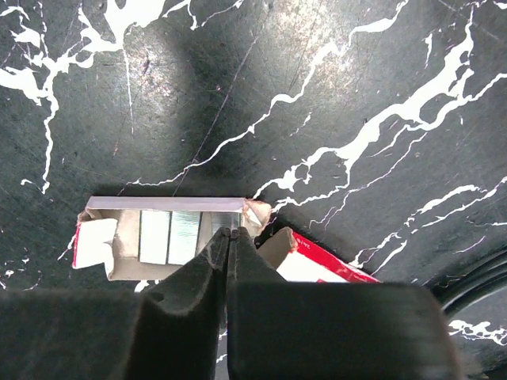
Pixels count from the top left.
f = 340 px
(1) How far across, left or right, is the pale slide-out tray located at (100, 241) from the jaws? No need to be exact.
Solution: 6 centimeters left
(2) how much left or right till im lined up with the red box located at (323, 264)
No need to be exact.
Solution: 4 centimeters right
(3) Verify: TCP axis passes within 4.4 centimeters of the staples located at (184, 236). Return a boolean.
Solution: true
(4) How far off is the staples located at (184, 236) from whoever took this picture? No need to be exact.
Solution: 16 centimeters
